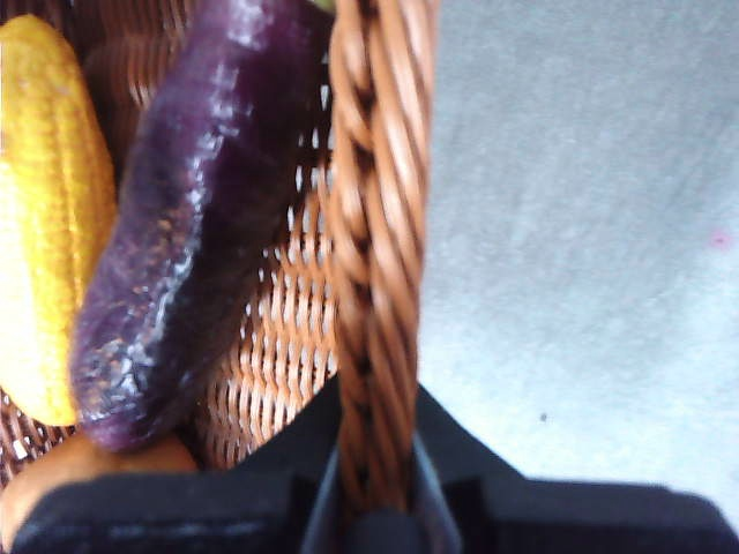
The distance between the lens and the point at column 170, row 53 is 17.2 cm.
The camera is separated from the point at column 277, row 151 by 14.0 cm.
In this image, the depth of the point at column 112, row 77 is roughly 18.7 cm.
